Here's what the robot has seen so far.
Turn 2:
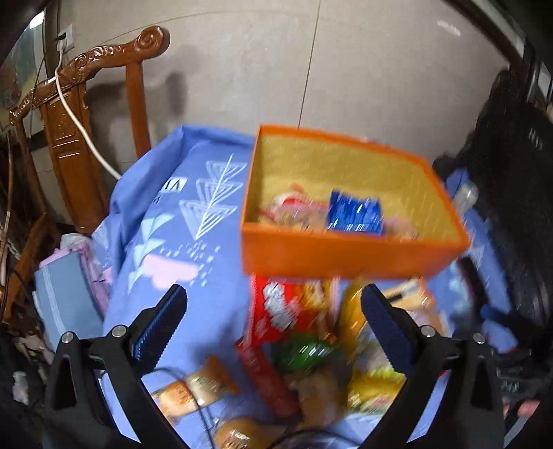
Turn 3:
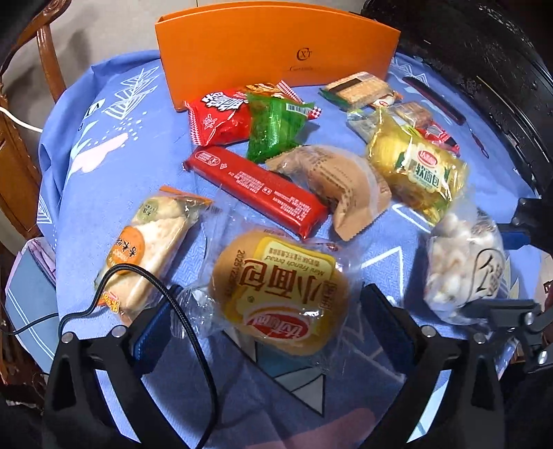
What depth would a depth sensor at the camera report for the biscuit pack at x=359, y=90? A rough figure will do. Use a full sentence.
Relative to the camera, the biscuit pack at x=359, y=90 sits at a depth of 208 mm.
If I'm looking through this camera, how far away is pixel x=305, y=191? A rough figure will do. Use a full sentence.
Relative to the camera, pixel x=305, y=191 sits at a depth of 142 mm.
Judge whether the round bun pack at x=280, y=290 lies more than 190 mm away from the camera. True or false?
false
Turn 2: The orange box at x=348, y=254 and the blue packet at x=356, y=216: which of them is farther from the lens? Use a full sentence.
As for the orange box at x=348, y=254 and the blue packet at x=356, y=216, the farther away is the blue packet.
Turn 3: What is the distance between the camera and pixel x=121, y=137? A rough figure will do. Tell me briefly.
The depth of pixel x=121, y=137 is 189 mm.
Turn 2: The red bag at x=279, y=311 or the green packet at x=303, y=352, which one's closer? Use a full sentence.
Of the green packet at x=303, y=352 and the red bag at x=279, y=311, nearest the camera position is the green packet.
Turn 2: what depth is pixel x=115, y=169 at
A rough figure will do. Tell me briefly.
In camera coordinates, pixel x=115, y=169 has a depth of 558 mm.
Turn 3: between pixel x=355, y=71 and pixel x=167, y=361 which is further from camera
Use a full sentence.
Out of pixel x=355, y=71 and pixel x=167, y=361, the one further from the camera is pixel x=355, y=71.
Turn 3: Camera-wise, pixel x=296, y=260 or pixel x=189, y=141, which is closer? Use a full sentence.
Comparing pixel x=296, y=260 with pixel x=189, y=141, the nearer to the camera is pixel x=296, y=260.
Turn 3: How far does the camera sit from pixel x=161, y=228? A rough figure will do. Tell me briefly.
The camera sees pixel x=161, y=228 at a depth of 118 mm.
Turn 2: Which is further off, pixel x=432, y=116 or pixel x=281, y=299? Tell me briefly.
For pixel x=432, y=116 versus pixel x=281, y=299, the deeper object is pixel x=432, y=116.
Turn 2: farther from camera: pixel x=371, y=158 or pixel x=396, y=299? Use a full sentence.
Looking at pixel x=371, y=158 and pixel x=396, y=299, the one further back is pixel x=371, y=158.
